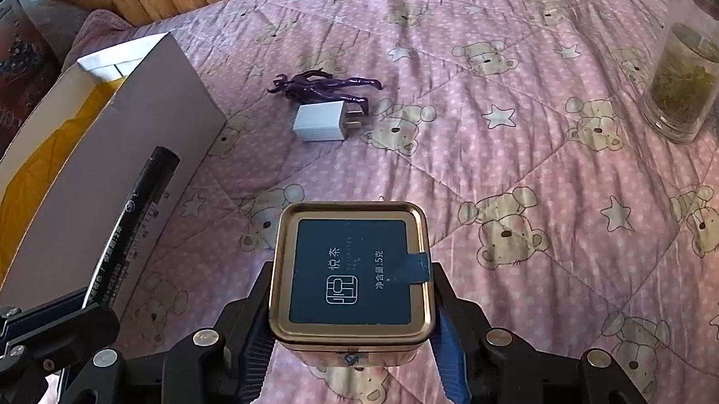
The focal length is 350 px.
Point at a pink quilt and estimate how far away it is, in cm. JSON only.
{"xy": [648, 257], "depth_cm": 17.2}
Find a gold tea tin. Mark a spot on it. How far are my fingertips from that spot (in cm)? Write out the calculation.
Where the fingertips would meet: at (354, 276), depth ≈ 12.9 cm
Gold tea tin: at (353, 288), depth ≈ 9.8 cm
Ahead = object depth − fingertip depth = 9.8 − 12.9 = -3.1 cm
Right of the fingertips ≈ -0.1 cm
Down from the fingertips ≈ -0.5 cm
Straight-line distance = √(ahead² + right² + down²) = √((-3.1)² + (-0.1)² + (-0.5)²) = 3.1 cm
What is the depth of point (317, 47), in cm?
39.6
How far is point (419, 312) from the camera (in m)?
0.09
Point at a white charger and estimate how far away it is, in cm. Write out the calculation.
Position in the image: (324, 121)
Opposite edges: (294, 122), (360, 120)
Apparent size = √((360 − 294)² + (122 − 120)²) = 66 px
True size ≈ 5.8 cm
Distance = focal length × true size / apparent size = 350 × 5.8 / 66 = 30.8 cm
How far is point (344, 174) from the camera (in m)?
0.28
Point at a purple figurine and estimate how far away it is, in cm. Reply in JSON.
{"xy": [309, 87], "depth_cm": 33.7}
